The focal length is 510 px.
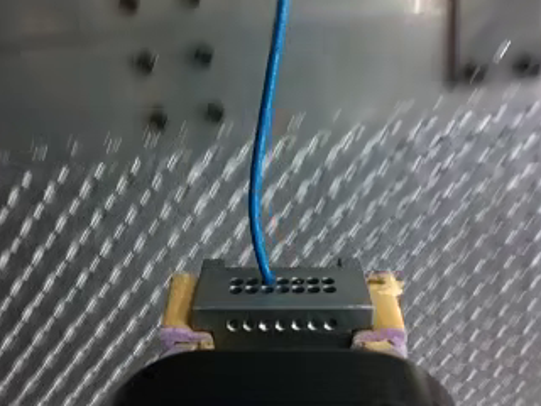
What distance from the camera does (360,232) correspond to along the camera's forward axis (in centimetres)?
31.9

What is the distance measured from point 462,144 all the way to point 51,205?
24.0cm

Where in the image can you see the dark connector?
(281, 305)

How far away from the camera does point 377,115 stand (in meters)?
0.29

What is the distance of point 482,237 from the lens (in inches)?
12.94

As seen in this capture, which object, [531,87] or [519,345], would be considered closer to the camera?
[531,87]

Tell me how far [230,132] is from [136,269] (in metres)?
0.10

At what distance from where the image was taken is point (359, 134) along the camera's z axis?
291 millimetres

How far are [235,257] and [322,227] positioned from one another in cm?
5.7

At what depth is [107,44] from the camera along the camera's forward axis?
0.26m

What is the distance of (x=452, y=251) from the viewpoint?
331mm

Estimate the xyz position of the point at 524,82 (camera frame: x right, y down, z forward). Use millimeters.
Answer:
(142, -67, 286)

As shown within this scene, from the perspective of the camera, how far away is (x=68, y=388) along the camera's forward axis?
34.9 centimetres

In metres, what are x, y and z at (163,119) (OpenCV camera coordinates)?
(-0.058, -0.045, 0.277)

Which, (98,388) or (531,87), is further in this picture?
(98,388)

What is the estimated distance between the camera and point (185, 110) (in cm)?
27.6

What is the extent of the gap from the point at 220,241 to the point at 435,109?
0.484 feet
